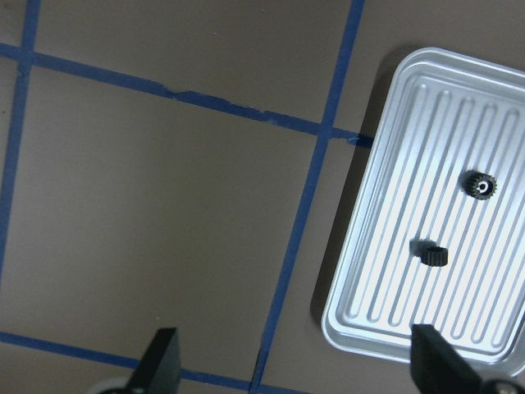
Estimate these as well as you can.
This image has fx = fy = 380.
<question>How much approach distance remains between the fingertips and the small black bearing gear at pixel [480, 185]?
Options: 0.165 metres | 0.336 metres | 0.235 metres</question>
<answer>0.165 metres</answer>
<question>What would it take, sideways and vertically, for the arm to point at the small black bearing gear at pixel [480, 185]?
Options: 0.168 metres left, 0.050 metres down | 0.168 metres right, 0.050 metres up | 0.168 metres right, 0.050 metres down | 0.168 metres left, 0.050 metres up</question>
<answer>0.168 metres right, 0.050 metres up</answer>
